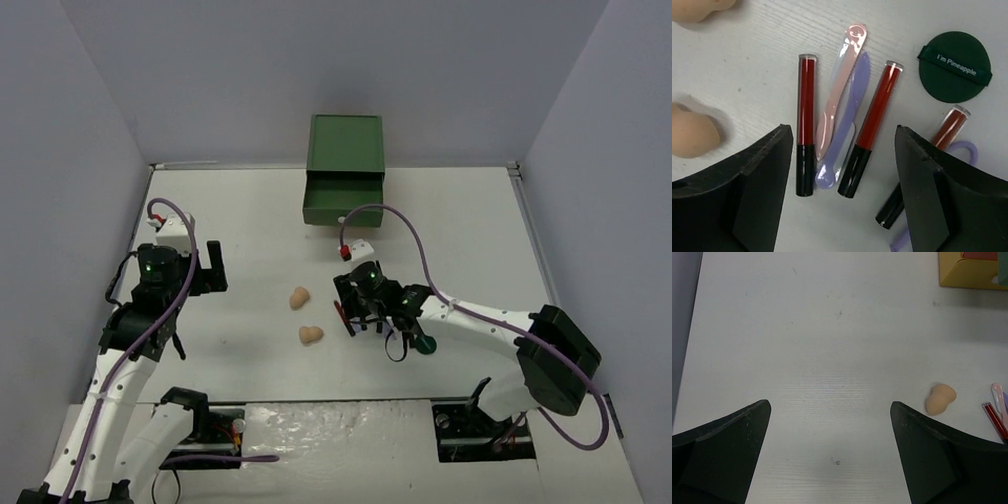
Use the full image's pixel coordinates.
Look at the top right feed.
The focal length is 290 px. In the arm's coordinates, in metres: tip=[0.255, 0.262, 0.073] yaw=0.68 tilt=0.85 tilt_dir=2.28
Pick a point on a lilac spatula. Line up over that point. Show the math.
Lilac spatula: at (859, 84)
Where the gripper would land: (847, 118)
Gap right in the image ≈ 0.009 m
Gap up in the image ≈ 0.026 m
Image right, in the arm's axes = (cos(yaw), sin(yaw)) = (cos(0.68), sin(0.68)) = (0.778, 0.629)
Image up, in the arm's axes = (-sin(yaw), cos(yaw)) = (-0.629, 0.778)
Move = gap right * image right + gap up * image up = 0.009 * (0.778, 0.629) + 0.026 * (-0.629, 0.778) = (-0.009, 0.026) m
New position = tip + move = (0.255, 0.262) + (-0.009, 0.026) = (0.246, 0.288) m
Distance to move = sqrt((-0.009)^2 + 0.026^2) = 0.028 m
Lined up to begin with (within 0.02 m)? 0.028 >= 0.02, so no
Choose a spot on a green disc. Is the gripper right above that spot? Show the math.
Green disc: at (955, 66)
Where the gripper would land: (847, 118)
Gap right in the image ≈ 0.078 m
Gap up in the image ≈ 0.037 m
Image right, in the arm's axes = (cos(yaw), sin(yaw)) = (cos(0.68), sin(0.68)) = (0.778, 0.629)
Image up, in the arm's axes = (-sin(yaw), cos(yaw)) = (-0.629, 0.778)
Move = gap right * image right + gap up * image up = 0.078 * (0.778, 0.629) + 0.037 * (-0.629, 0.778) = (0.037, 0.078) m
New position = tip + move = (0.255, 0.262) + (0.037, 0.078) = (0.292, 0.340) m
Distance to move = sqrt(0.037^2 + 0.078^2) = 0.086 m
Lined up (within 0.02 m)? 0.086 >= 0.02, so no
